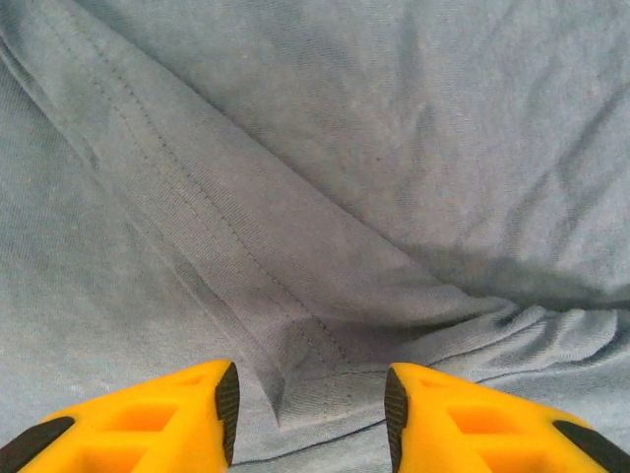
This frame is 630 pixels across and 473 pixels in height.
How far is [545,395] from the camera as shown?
12.5 centimetres

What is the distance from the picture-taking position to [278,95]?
0.379 ft

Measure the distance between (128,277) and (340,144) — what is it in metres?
0.079

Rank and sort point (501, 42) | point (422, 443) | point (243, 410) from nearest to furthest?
point (422, 443) < point (501, 42) < point (243, 410)

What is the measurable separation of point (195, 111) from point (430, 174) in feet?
0.234

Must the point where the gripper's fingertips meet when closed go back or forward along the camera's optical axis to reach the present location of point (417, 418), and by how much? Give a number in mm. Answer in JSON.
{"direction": "back", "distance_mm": 23}

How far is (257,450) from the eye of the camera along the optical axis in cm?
14.3

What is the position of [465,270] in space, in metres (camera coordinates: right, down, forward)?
(0.049, 0.010, 0.121)

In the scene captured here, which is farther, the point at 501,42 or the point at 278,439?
the point at 278,439

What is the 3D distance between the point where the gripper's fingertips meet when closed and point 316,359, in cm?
2.6

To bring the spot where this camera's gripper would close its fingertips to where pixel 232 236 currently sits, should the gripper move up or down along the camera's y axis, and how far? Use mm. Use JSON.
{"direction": "up", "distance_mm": 35}

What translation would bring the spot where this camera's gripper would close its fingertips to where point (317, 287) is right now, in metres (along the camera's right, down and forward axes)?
(0.002, -0.020, 0.021)

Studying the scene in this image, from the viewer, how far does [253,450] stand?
0.144 m

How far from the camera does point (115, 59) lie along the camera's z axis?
10.8cm

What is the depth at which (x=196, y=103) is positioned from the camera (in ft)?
0.364

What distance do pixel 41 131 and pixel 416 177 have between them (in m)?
0.114

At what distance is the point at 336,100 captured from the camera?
0.114 m

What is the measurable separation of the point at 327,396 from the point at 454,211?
0.225ft

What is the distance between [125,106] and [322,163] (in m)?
0.058

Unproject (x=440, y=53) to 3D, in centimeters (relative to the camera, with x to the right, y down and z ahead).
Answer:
(3.7, -5.3, 10.9)

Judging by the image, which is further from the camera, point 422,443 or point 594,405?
point 594,405

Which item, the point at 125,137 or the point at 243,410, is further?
the point at 243,410

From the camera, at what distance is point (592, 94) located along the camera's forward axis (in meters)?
0.107

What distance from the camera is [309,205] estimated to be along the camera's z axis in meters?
0.115

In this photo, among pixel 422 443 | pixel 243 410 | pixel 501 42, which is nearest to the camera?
pixel 422 443

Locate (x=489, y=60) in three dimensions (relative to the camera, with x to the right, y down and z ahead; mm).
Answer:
(51, -50, 108)

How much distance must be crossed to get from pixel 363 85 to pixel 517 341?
0.283 feet
